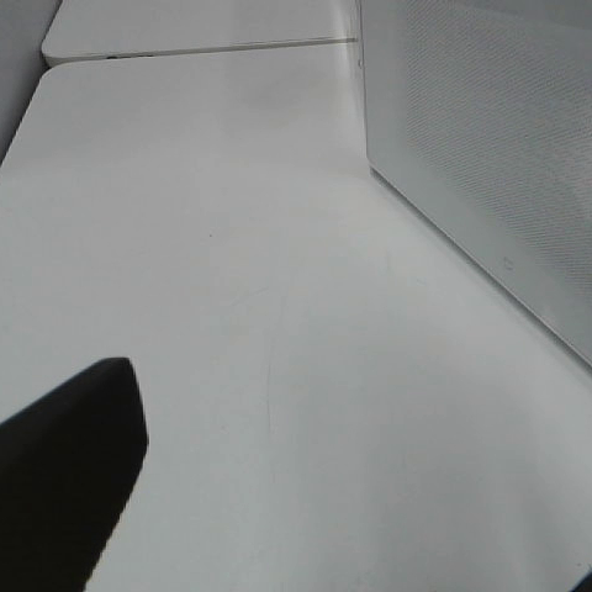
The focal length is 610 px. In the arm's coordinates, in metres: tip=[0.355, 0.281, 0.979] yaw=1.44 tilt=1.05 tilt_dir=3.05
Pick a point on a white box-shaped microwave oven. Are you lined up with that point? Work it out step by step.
White box-shaped microwave oven: at (591, 144)
Spot straight below the gripper: below the picture
Error right in the picture ~ 0.104 m
Error up in the picture ~ 0.198 m
Picture right, in the arm's axes = (cos(yaw), sin(yaw)) = (cos(1.44), sin(1.44)) = (0.130, 0.991)
Picture up, in the arm's axes = (-sin(yaw), cos(yaw)) = (-0.991, 0.130)
Move = error right * picture right + error up * picture up = 0.104 * (0.130, 0.991) + 0.198 * (-0.991, 0.130) = (-0.183, 0.129) m
Goal = tip + move = (0.355, 0.281) + (-0.183, 0.129) = (0.172, 0.410) m
Length of the move = sqrt((-0.183)**2 + 0.129**2) = 0.224 m
Lined up (within 0.02 m)? 0.224 >= 0.02, so no
